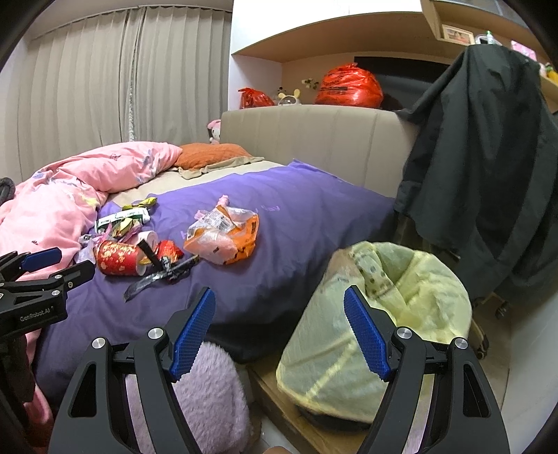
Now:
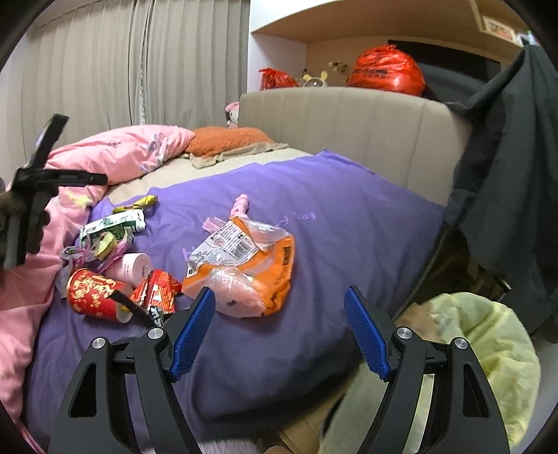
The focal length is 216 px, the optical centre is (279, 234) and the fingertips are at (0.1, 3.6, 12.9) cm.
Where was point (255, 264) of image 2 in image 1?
[232, 234]
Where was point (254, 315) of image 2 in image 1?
[231, 258]
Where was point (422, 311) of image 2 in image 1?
[343, 253]
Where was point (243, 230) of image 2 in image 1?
[224, 213]
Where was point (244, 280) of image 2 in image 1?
[225, 235]
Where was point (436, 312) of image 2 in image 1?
[354, 252]
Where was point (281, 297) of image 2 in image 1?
[249, 249]
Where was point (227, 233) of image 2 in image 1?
[213, 215]
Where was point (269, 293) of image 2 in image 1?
[241, 246]
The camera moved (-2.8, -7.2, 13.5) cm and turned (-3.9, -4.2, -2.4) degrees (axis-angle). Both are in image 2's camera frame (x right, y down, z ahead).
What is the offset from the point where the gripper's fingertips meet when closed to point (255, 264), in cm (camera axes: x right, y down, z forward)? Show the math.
Match in image 1: (232, 234)
Lens distortion: small
With the camera's turn undone = (232, 234) rotated by (3.9, 4.2, 2.4) degrees = (249, 218)
Shift in y = 218 - 264 = -46 px
Pixels from centre = 218 - 234 = -16 px
Depth = (focal length * move down - pixels from centre * move ahead) / shift = (216 * (-7.2) - (-16) * 13.5) / (-46) = (-1555.2 - (-216)) / (-46) = -1339.2 / (-46) = 29.1 cm
Right of the camera = (x - centre x) * depth / focal length = (255 - 279) * 29.1 / 216 = -3.2 cm
Down from the camera = (y - centre y) * depth / focal length = (264 - 234) * 29.1 / 216 = 4.0 cm
From the fingertips = (right, down, depth) - fingertips = (-3.2, 4.0, 29.1) - (0.1, 3.6, 12.9) = (-3.3, 0.4, 16.2) cm
Between the fingers? no
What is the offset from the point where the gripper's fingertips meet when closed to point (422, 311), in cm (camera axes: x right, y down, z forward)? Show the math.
Match in image 1: (343, 253)
Lens distortion: too large to triangulate
Depth ~ 17.7 cm
Right of the camera ~ 14.8 cm
Down from the camera ~ 7.9 cm
From the fingertips = (right, down, depth) - fingertips = (14.8, 7.9, 17.7) - (0.1, 3.6, 12.9) = (14.7, 4.3, 4.8) cm
Between the fingers? no
